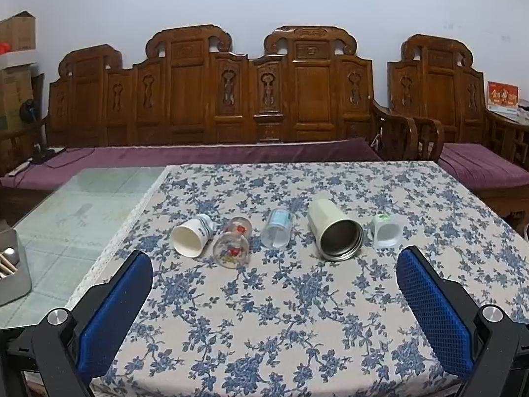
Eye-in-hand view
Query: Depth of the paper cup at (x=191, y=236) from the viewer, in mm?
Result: 572 mm
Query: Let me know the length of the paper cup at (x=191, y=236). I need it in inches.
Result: 3.8 in
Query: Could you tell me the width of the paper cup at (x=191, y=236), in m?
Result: 0.069 m
